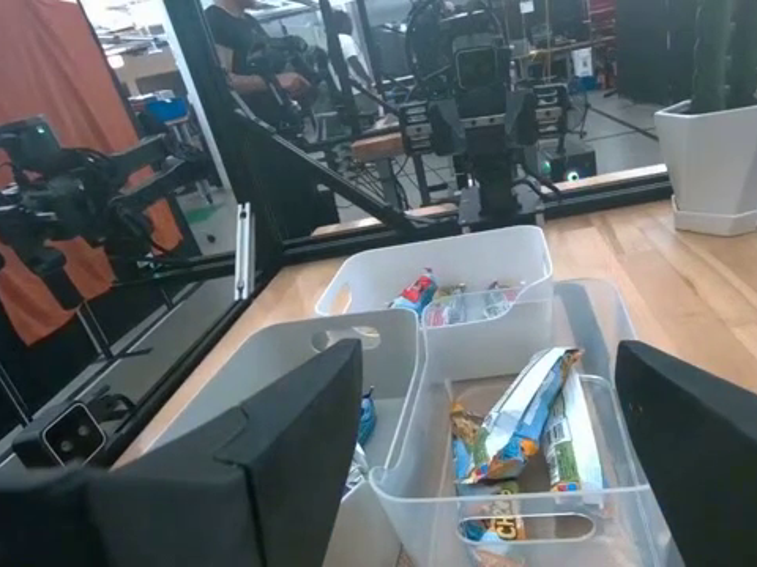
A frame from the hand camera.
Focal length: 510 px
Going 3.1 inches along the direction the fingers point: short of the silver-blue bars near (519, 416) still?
Yes
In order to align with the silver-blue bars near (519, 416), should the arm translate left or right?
Right
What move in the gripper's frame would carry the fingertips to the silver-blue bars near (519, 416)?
Right by 1.2 inches / down by 5.2 inches / forward by 6.7 inches
